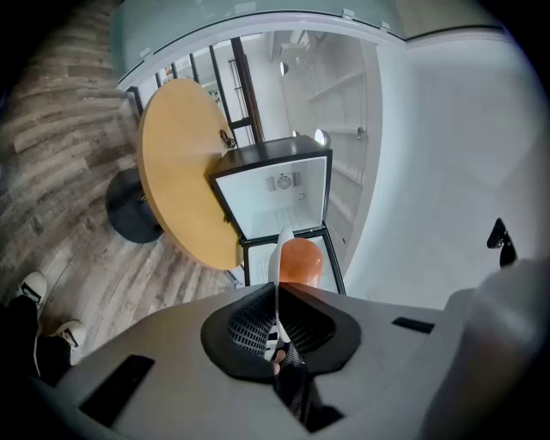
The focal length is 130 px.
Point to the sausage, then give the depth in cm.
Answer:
(301, 261), 12.1 cm

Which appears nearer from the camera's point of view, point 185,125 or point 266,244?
point 185,125

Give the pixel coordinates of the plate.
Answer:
(278, 257)

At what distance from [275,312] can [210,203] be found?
519 millimetres

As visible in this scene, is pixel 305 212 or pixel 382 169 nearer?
pixel 305 212

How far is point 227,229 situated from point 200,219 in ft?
0.664

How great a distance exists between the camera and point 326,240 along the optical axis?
26.07 inches

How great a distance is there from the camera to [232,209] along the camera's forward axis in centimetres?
59.6

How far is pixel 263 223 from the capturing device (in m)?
0.796

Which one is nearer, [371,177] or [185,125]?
[185,125]

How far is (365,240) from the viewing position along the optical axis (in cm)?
204.9

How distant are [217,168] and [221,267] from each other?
1.347ft

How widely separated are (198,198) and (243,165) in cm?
20.7

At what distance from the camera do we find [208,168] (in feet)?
1.690

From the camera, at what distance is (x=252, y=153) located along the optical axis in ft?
1.758

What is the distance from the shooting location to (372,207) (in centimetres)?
158.5

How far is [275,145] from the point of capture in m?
0.566

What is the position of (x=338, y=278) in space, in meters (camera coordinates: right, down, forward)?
(0.301, 0.287, 0.572)

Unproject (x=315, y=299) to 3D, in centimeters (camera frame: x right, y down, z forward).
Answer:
(2.6, 5.2, 7.6)
